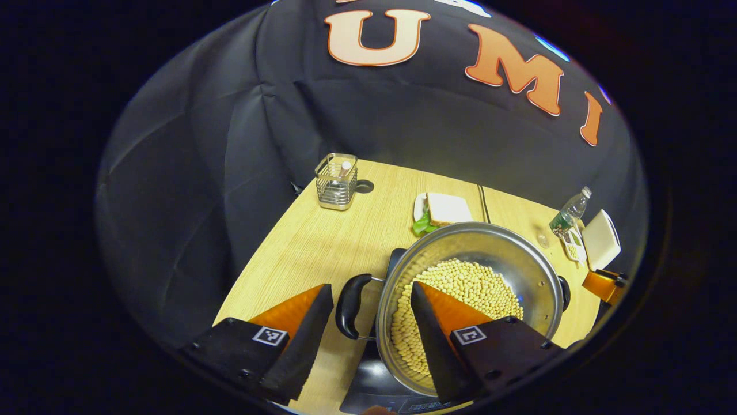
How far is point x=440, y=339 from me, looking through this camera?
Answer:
6.8 cm
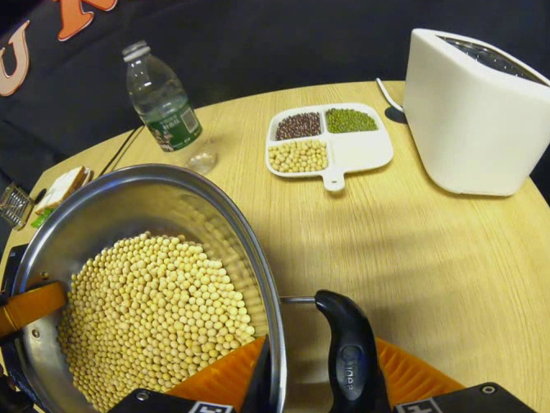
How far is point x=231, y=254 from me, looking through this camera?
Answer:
18.4 cm
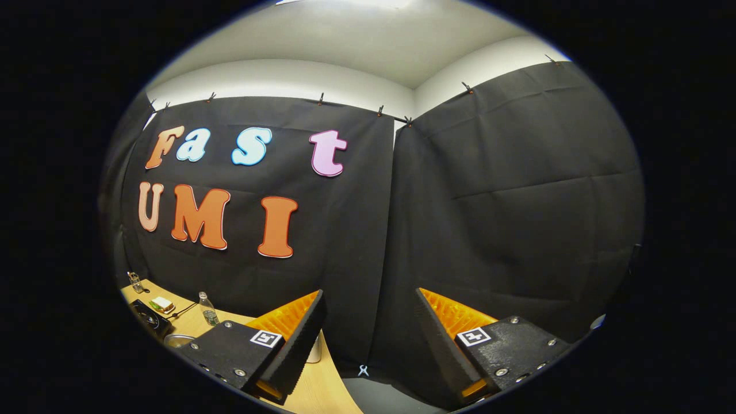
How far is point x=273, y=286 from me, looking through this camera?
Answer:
73.4 cm
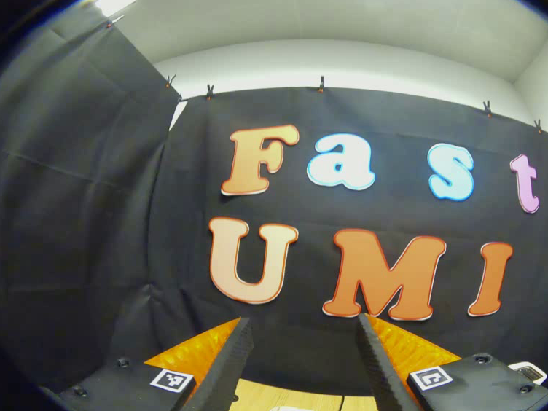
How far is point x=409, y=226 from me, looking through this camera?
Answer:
52.9 cm
